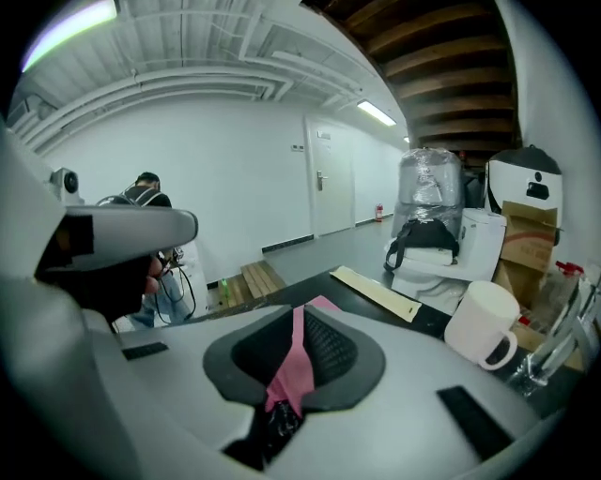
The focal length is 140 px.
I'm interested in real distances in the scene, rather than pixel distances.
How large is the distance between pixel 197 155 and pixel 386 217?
4.184 m

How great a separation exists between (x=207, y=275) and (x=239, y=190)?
118.5 cm

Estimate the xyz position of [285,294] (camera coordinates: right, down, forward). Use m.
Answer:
(-0.027, 0.131, 0.302)

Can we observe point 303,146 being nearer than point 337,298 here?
No

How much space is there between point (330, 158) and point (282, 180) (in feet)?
3.351

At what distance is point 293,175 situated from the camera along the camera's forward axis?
200.4 centimetres

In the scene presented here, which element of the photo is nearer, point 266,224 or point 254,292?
point 254,292

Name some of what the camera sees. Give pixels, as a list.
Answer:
- pink strip (286, 373)

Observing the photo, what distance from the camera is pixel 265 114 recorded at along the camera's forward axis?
5.194 feet

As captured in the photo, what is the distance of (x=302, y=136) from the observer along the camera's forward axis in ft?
6.351

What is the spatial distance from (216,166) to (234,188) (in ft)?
1.157

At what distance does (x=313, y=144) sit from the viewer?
2053mm

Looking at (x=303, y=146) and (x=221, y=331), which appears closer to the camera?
(x=221, y=331)

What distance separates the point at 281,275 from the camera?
1.544m

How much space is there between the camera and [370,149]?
277.3 cm

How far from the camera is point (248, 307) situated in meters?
0.269

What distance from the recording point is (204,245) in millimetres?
1577

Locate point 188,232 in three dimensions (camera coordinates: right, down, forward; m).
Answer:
(-0.072, -0.002, 0.079)
